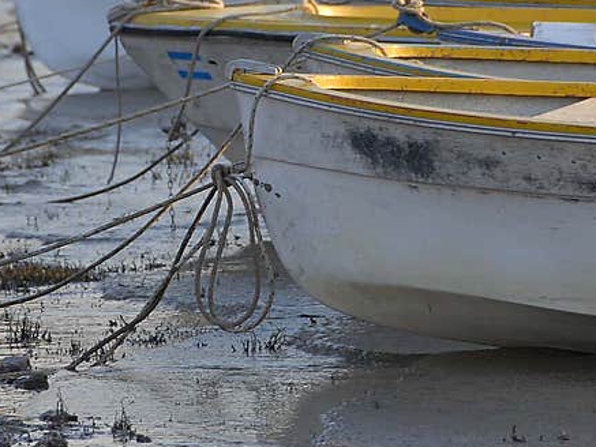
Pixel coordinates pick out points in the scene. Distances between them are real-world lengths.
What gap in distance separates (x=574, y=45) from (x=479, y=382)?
352 cm

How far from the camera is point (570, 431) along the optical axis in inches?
466

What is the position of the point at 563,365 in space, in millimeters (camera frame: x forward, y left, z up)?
(13105, -913, -489)

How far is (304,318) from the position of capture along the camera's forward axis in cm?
1461

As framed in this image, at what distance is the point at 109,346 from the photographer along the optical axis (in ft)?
45.2

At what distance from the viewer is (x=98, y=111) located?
23.3 metres

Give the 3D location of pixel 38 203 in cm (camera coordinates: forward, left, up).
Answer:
(1826, 124, 9)

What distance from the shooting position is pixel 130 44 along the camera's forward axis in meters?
18.3

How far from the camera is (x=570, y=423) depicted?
1200cm

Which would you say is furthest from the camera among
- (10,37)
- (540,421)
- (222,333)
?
(10,37)

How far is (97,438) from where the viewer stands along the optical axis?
12.0m

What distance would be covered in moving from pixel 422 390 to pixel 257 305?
132cm

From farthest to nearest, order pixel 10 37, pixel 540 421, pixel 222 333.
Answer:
pixel 10 37
pixel 222 333
pixel 540 421

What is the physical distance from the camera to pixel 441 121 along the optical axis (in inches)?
483

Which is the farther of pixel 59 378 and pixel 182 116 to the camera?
pixel 182 116

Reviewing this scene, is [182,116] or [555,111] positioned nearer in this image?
[555,111]

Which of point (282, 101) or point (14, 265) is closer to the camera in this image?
point (282, 101)

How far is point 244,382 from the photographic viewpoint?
514 inches

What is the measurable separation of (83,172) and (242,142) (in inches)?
115

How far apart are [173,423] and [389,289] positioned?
103 centimetres

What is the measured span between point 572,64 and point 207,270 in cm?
217

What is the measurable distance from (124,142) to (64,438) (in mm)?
9043

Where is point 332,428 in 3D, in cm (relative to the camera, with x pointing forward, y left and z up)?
(1209, -11, -65)
